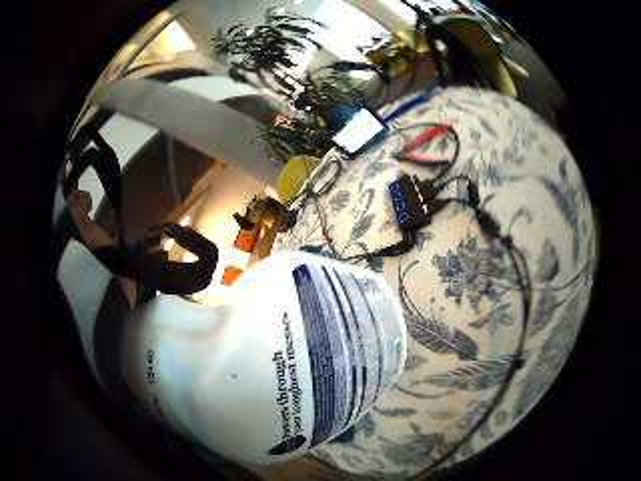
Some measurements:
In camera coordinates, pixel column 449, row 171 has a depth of 15.7 cm.
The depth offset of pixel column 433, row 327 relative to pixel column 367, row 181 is -18.5 cm.
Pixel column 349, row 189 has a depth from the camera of 34.7 cm.
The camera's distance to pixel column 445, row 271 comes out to 13.2 cm.
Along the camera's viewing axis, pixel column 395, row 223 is 21.1 cm out.
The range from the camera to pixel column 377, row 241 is 22.7 cm.
